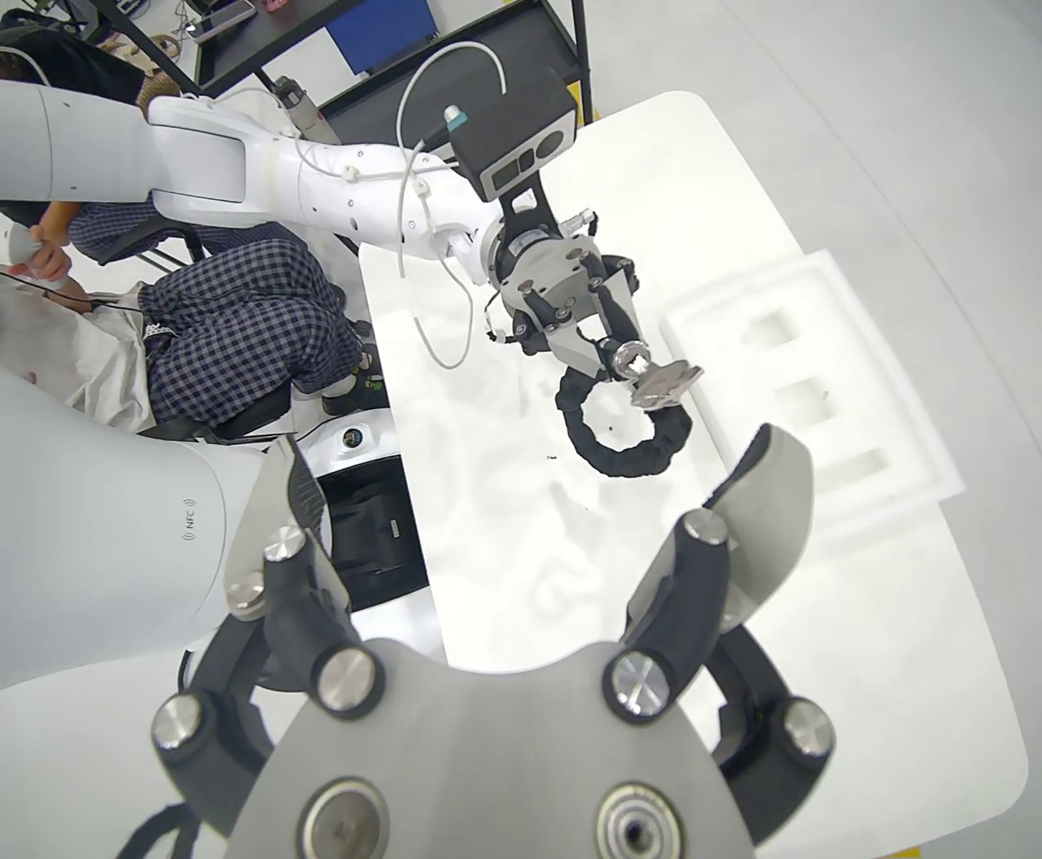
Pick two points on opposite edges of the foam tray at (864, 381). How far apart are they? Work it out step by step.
Real size ≈ 34.2 cm
Edges: (739, 272), (877, 536)
Size in pixels = √((877 − 739)² + (536 − 272)²) = 298 px
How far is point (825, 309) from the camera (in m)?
0.43
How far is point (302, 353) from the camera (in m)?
0.83
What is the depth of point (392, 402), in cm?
59.4
